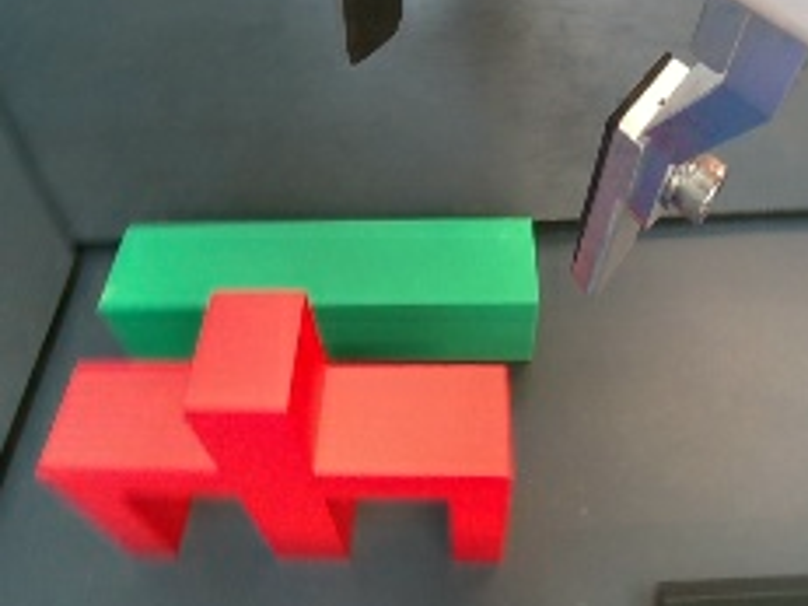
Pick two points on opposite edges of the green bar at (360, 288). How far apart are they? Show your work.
Actual span ~ 19.7 cm
Edge pixels: (106, 288), (536, 288)
Apparent span = 536 - 106 = 430 px
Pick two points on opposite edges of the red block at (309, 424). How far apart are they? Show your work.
Actual span ~ 15.4 cm
Edge pixels: (58, 419), (509, 428)
Apparent span = sqrt((509 - 58)**2 + (428 - 419)**2) = 451 px
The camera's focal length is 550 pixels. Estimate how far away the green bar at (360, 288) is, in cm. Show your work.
Depth = focal length * actual span / apparent span = 550 * 19.7 / 430 = 25.2 cm
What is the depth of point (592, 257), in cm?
12.9
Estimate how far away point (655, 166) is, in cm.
10.6
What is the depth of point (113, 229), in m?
0.305
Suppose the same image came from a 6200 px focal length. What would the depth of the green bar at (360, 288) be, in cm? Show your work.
Depth = focal length * actual span / apparent span = 6200 * 19.7 / 430 = 284.0 cm
